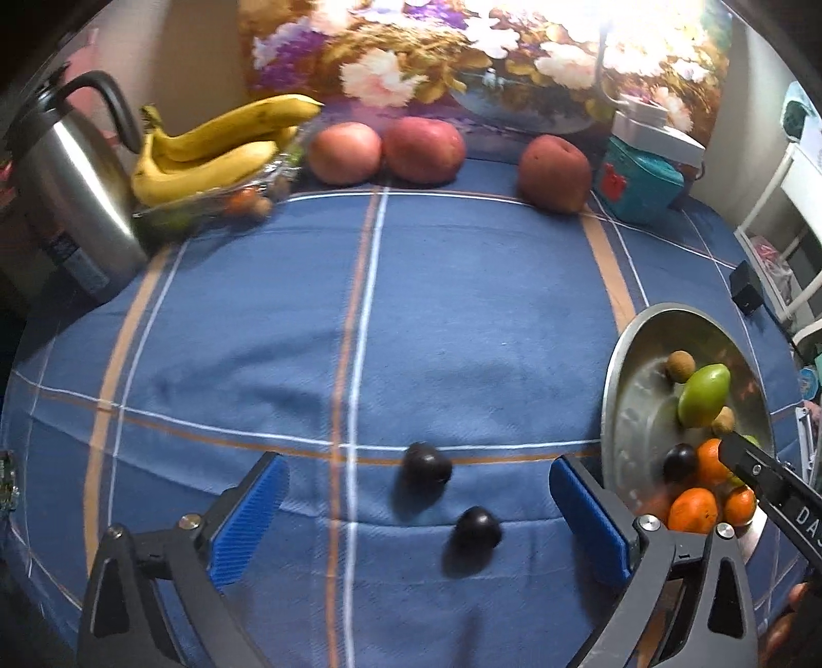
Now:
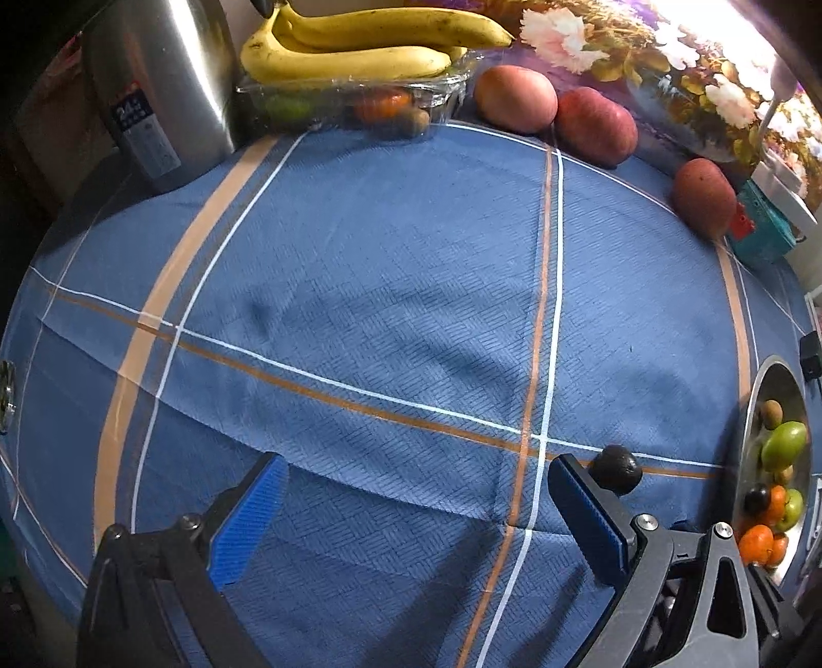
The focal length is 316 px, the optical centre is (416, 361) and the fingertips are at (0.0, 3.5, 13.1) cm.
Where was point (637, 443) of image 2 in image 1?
[456, 437]
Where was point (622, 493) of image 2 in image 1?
[439, 486]
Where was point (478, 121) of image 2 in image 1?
[317, 186]
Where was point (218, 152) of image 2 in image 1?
[134, 265]
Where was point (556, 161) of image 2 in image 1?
[380, 201]
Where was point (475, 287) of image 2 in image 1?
[292, 338]
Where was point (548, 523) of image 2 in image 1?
[370, 516]
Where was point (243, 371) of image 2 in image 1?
[160, 429]
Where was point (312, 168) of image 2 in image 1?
[194, 269]
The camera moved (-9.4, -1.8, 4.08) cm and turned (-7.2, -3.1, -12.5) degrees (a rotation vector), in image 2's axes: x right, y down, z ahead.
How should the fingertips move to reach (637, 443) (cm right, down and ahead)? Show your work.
Match in image 1: (456, 437)
Lens distortion: too large to triangulate
Estimated depth ≈ 13.7 cm
Right of the camera ≈ 12.1 cm
Down from the camera ≈ 4.4 cm
Offset = (right, down, depth) − fingertips = (12.1, 4.4, 13.7) − (0.0, 3.5, 13.1) = (12.1, 0.9, 0.6) cm
Is that point where the fingertips would close? no
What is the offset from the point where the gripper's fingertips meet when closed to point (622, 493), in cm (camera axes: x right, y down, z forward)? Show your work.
Match in image 1: (439, 486)
Lens distortion: too large to triangulate
Estimated depth ≈ 11.8 cm
Right of the camera ≈ 9.9 cm
Down from the camera ≈ 6.3 cm
Offset = (right, down, depth) − fingertips = (9.9, 6.3, 11.8) − (0.0, 3.5, 13.1) = (9.9, 2.8, -1.3) cm
Is that point where the fingertips would close? no
